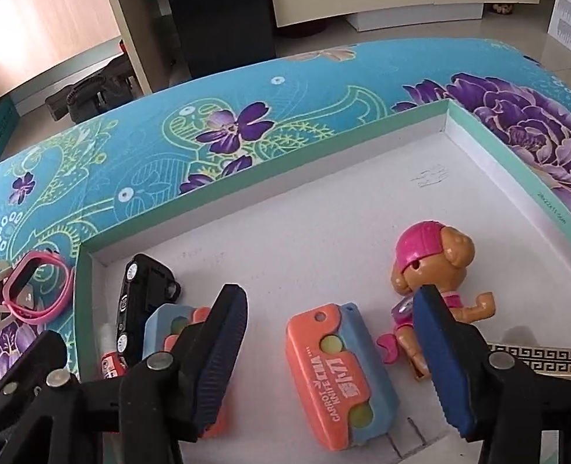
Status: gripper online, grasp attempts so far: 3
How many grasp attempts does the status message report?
The status message reports 3 grasp attempts so far.
what is distance of pixel (35, 258) to the camera
It's about 22.3 cm away.
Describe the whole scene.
A white tray with a pale green rim sits on a blue floral cloth, with dark gripper fingers reaching over it. Inside are a pink and orange toy figure, orange and grey-blue blocks, a black toy car and a patterned gold strip. A pink loop and other small items lie outside the tray on the left.
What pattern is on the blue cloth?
The blue cloth has purple flowers and pale swirling designs on it.
Can you tell how much farther the camera is from the spot @ (437, 272) than from pixel (473, 439)?
I'd say 9.9 cm.
i need the depth for the black toy car @ (143, 296)
I'd say 18.8 cm.
Could you check which is nearer to the camera, the gold patterned bar @ (545, 357) or the shallow box @ (271, 173)?
The gold patterned bar, by the look of it.
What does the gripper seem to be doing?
It seems to be reaching into a tray to pick up one of the small objects in it.
